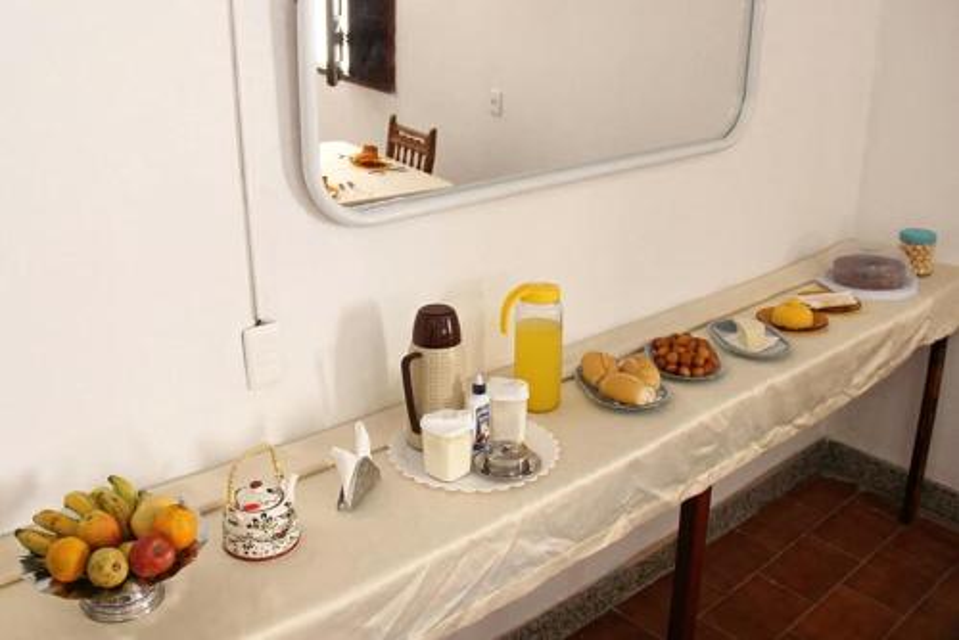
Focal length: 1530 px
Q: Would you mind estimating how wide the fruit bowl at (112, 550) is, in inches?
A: Approx. 11.7 inches.
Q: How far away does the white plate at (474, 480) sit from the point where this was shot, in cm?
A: Approx. 280.5 centimeters.
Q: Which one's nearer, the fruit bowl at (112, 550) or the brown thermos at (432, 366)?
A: The fruit bowl.
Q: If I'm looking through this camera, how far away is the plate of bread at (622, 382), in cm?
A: Approx. 306.4 centimeters.
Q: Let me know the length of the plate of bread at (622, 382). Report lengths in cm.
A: Approx. 19.4 centimeters.
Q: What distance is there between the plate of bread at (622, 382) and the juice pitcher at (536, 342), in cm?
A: Approx. 19.5 centimeters.
